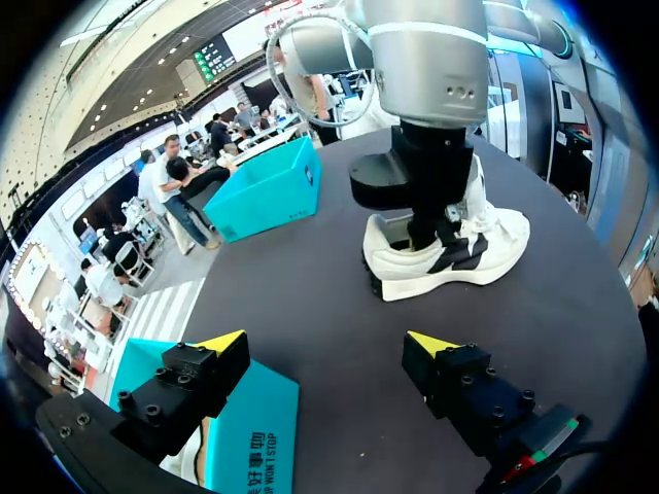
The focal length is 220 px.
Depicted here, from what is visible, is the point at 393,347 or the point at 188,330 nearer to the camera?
the point at 393,347

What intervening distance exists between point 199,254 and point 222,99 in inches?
259.32

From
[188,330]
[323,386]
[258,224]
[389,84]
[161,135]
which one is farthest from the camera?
[161,135]

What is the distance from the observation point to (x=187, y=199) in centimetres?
150.2

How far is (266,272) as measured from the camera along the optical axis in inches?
18.28

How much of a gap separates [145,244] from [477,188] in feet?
18.264

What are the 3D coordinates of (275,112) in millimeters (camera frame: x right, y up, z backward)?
(-1106, 2974, -3859)

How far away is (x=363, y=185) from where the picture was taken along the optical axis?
0.598 ft

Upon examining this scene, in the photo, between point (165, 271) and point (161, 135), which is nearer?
point (165, 271)

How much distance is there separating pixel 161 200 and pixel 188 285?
3.412 feet

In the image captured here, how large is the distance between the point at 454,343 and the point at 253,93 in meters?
7.841

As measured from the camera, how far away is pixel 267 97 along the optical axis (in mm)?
5441

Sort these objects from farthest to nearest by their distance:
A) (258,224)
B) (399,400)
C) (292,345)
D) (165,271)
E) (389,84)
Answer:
(165,271)
(258,224)
(292,345)
(399,400)
(389,84)

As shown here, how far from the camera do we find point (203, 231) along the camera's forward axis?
2.513 m

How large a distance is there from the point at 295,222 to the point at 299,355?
36.0 cm

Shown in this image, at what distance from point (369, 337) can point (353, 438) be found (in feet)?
0.473

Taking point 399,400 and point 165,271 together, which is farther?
point 165,271

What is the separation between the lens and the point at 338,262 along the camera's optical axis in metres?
0.408

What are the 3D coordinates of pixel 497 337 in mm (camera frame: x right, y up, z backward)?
(222, -110, -203)

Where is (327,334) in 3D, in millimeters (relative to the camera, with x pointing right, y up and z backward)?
(1, -123, -308)

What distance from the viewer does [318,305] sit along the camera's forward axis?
354 millimetres

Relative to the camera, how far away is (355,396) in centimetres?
22.8

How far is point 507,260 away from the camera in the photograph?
0.238 meters
